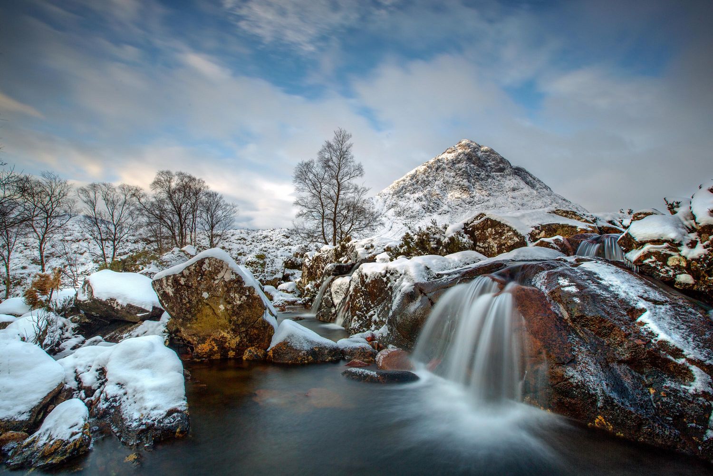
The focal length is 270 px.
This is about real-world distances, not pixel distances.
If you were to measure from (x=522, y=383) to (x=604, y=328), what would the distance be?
1322 mm

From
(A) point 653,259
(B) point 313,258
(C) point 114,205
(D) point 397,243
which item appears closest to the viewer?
(A) point 653,259

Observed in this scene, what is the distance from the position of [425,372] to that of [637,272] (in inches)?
153

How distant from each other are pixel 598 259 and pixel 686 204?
1769mm

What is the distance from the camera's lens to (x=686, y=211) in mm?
4504

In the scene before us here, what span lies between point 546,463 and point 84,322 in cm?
880

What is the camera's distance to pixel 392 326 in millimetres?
6844

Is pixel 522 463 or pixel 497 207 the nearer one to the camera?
pixel 522 463

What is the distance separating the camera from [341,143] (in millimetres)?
19406

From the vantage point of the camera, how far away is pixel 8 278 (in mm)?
14609

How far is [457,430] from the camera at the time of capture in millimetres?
3607

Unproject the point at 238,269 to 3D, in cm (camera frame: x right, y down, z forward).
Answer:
(-271, 73, 626)

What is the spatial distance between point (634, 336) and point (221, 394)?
588cm

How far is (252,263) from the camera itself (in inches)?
870

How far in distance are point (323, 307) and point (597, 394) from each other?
351 inches

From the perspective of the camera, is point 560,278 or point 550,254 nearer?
point 560,278

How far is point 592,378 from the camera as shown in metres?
3.43

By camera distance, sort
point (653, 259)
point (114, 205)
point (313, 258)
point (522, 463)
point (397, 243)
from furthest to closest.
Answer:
point (114, 205)
point (313, 258)
point (397, 243)
point (653, 259)
point (522, 463)

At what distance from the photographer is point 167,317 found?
248 inches

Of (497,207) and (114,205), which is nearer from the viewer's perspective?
(114,205)

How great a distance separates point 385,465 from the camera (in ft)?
9.55

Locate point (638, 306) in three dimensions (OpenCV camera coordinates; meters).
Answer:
(3.69, 0.89, 3.56)

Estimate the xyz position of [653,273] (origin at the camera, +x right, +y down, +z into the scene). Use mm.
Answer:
(4592, 548, 4203)
